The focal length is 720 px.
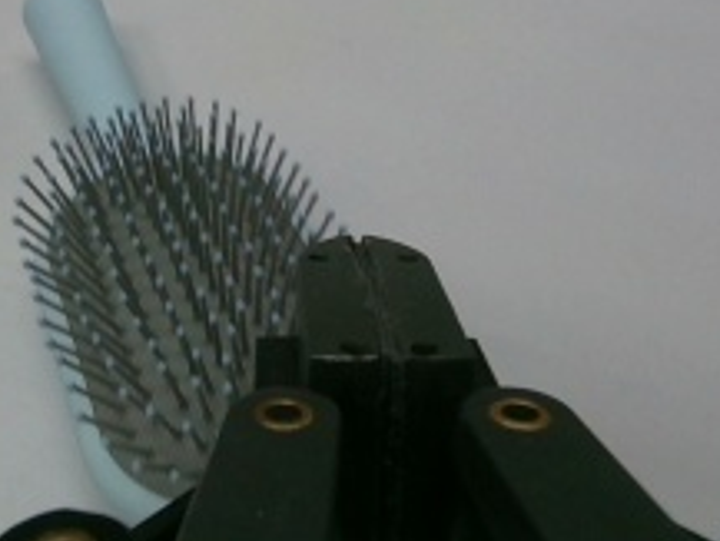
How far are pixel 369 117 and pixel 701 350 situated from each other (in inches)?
4.91

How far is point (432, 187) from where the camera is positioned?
226mm

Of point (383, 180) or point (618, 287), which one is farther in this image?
point (383, 180)

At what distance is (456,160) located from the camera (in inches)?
9.21

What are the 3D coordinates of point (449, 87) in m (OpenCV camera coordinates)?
(0.031, -0.065, 0.261)

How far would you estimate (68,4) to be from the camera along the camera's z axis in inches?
9.67

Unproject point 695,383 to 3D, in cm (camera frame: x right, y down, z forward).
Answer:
(8.0, 2.7, 18.1)

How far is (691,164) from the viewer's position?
0.767ft

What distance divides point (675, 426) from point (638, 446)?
11mm

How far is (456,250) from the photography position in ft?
0.684

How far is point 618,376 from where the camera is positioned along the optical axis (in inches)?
7.15

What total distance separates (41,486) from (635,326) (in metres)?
0.150

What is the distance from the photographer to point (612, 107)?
254 mm

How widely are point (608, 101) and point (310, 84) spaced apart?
0.104 metres

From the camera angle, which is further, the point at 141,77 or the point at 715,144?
the point at 141,77

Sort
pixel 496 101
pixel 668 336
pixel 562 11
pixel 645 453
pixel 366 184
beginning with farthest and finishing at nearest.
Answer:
pixel 562 11 → pixel 496 101 → pixel 366 184 → pixel 668 336 → pixel 645 453

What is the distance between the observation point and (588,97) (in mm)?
257

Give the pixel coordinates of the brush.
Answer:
(157, 263)
